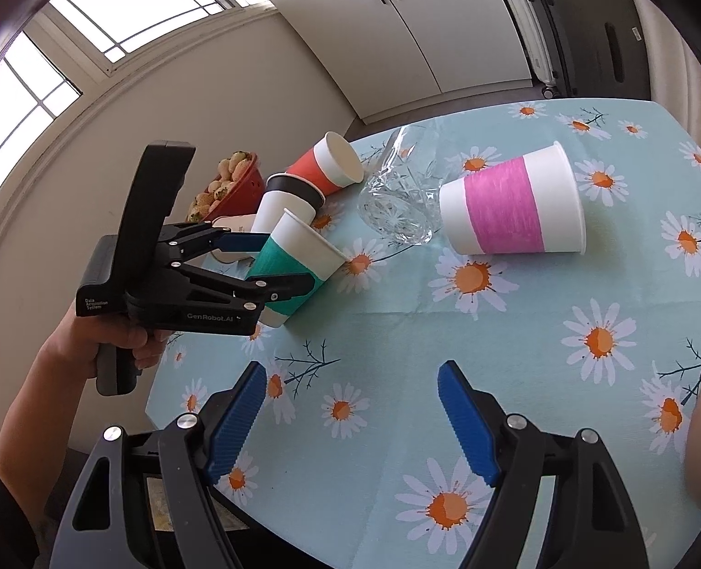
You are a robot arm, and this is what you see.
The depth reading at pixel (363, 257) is 26.1 cm.
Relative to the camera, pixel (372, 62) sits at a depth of 111.4 cm.
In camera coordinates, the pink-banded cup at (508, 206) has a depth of 14.1 cm.
